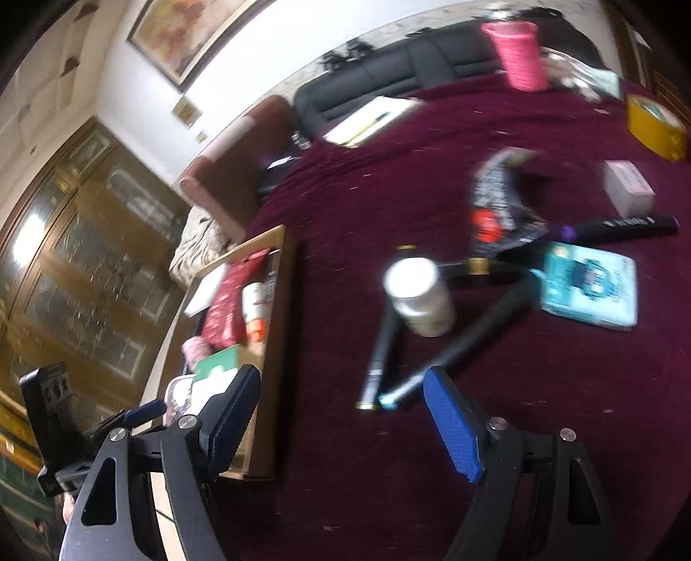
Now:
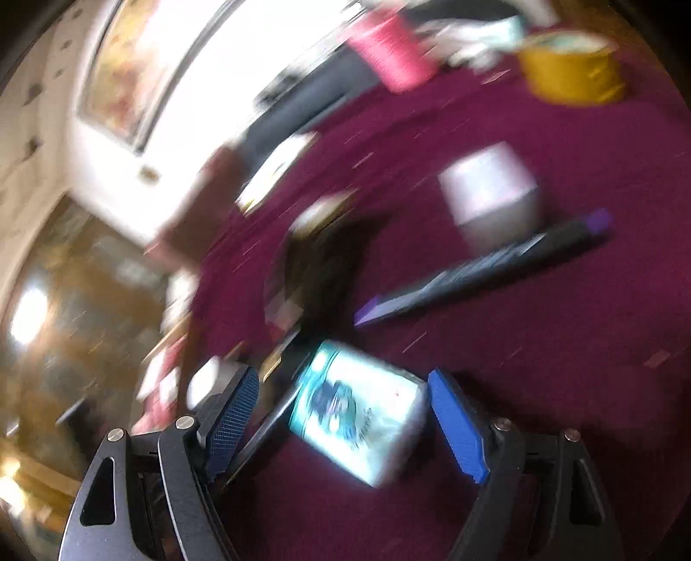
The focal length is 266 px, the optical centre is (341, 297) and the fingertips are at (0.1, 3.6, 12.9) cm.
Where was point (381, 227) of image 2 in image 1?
[546, 185]
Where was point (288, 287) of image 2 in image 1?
[518, 194]
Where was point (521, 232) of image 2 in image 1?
[643, 213]
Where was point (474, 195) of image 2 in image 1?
[632, 182]
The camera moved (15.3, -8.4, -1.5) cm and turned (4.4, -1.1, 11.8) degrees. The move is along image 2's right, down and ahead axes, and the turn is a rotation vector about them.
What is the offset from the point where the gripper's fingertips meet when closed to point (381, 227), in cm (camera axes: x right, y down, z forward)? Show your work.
Match in image 1: (546, 185)
Lens distortion: too large to triangulate
Estimated depth ≈ 21.0 cm
Right of the camera ≈ 3.3 cm
Down from the camera ≈ -5.7 cm
From the fingertips = (right, down, depth) - fingertips = (3.3, -5.7, 21.0) - (0.1, 3.6, 12.9) = (3.2, -9.3, 8.1) cm
Is that point where the fingertips would close? no
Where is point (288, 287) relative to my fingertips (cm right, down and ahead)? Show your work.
Match in image 1: (518, 194)
Lens distortion: too large to triangulate
Estimated depth ≈ 17.4 cm
Right of the camera = (x - centre x) × depth / focal length = (288 - 341) × 17.4 / 266 = -3.5 cm
Down from the camera = (y - centre y) × depth / focal length = (287 - 297) × 17.4 / 266 = -0.7 cm
From the fingertips = (right, down, depth) - fingertips = (-3.5, -0.7, 17.4) - (0.1, 3.6, 12.9) = (-3.6, -4.3, 4.5) cm
Is that point where the fingertips would close? no
